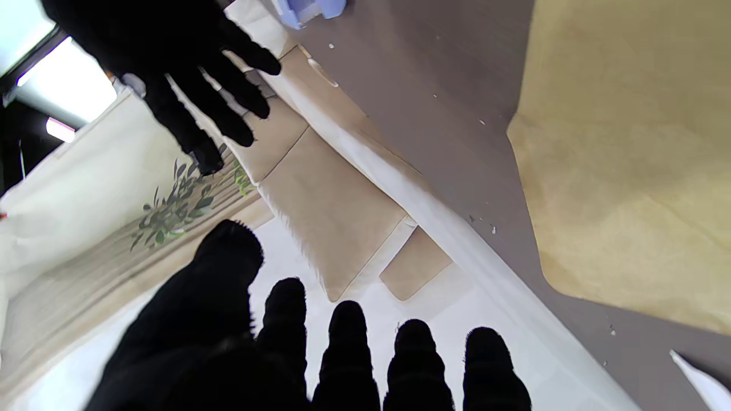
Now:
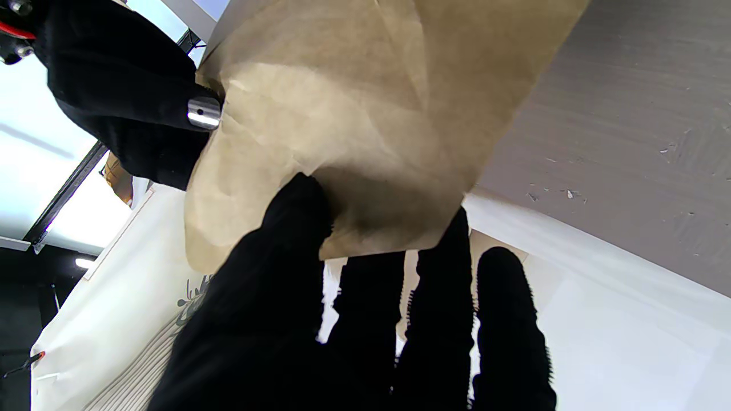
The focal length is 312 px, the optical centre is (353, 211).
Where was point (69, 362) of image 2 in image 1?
[30, 231]
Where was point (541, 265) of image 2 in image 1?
[457, 274]
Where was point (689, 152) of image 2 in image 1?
hidden
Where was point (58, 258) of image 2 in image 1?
[29, 115]
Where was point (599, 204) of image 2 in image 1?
[510, 246]
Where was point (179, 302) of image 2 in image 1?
[145, 207]
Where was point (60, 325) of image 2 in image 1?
[24, 193]
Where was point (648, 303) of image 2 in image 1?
[521, 327]
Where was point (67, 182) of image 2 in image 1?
[47, 37]
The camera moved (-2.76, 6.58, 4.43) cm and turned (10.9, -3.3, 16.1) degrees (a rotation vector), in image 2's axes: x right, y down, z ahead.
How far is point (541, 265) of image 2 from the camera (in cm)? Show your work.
In image 1: (457, 274)
Lens distortion: small
With the camera's turn undone = (457, 274) rotated by (-10.9, 3.3, -16.1) degrees = (506, 303)
Shift in y = 303 - 265 = 38 px
Pixels from centre = 303 - 211 = 92 px
Depth = (focal length × move down - pixels from centre × move ahead) / shift = (312 × 6.58 - 92 × 4.43) / 38 = (2052.96 - 407.56) / 38 = 1645.4 / 38 = 43.3 cm
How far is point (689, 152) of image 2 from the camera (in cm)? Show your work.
In image 1: hidden, so can't triangulate
Depth by eye ≈ 21.7 cm
